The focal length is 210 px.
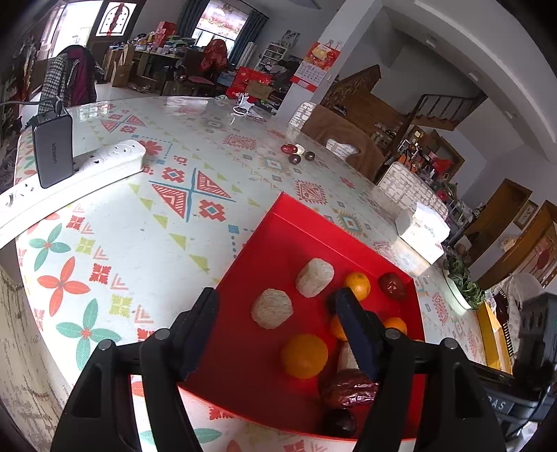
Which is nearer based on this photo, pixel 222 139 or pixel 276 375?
pixel 276 375

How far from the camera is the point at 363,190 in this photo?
1.901ft

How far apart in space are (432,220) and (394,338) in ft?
1.70

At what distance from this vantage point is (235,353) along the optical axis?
0.14m

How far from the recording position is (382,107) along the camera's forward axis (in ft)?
11.53

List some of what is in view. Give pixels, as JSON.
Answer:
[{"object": "white power strip", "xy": [87, 170]}]

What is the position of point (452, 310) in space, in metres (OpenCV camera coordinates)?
(0.422, 0.183, 0.363)

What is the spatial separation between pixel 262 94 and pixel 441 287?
2.75 metres

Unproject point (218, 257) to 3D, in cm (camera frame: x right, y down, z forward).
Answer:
(-5.6, 2.2, 19.8)

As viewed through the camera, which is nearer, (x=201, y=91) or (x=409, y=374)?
(x=409, y=374)

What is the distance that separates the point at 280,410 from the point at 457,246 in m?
4.22

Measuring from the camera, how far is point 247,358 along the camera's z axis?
0.14 meters

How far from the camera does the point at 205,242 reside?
0.20m

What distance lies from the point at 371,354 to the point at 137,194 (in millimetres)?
248

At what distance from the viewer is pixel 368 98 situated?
3491 mm

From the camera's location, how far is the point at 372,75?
3.36 m

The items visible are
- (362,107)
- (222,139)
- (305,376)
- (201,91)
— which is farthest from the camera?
(362,107)

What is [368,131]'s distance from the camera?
10.478ft
